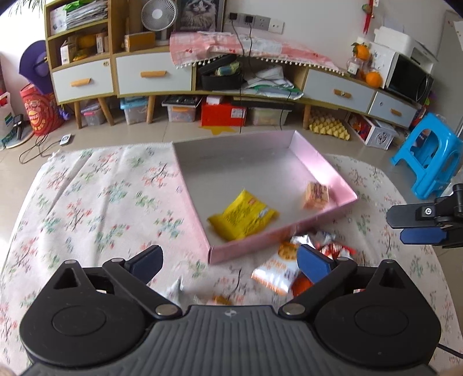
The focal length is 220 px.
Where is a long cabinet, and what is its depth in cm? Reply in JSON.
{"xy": [150, 75], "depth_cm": 81.7}
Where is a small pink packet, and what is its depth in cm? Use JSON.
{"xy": [315, 195], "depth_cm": 32.3}
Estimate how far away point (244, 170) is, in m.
0.373
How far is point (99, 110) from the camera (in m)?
0.945
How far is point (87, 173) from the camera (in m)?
0.326
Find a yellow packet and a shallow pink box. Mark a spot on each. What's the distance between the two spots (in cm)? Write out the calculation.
Yellow packet: at (243, 217), depth ~ 27.3 cm
Shallow pink box: at (321, 162), depth ~ 36.7 cm
Difference in the image plane ~ 17.5 cm
Depth difference = 36.7 - 27.3 = 9.4 cm
Distance = sqrt(difference in the image plane**2 + depth difference**2) = sqrt(17.5**2 + 9.4**2) = 19.9 cm
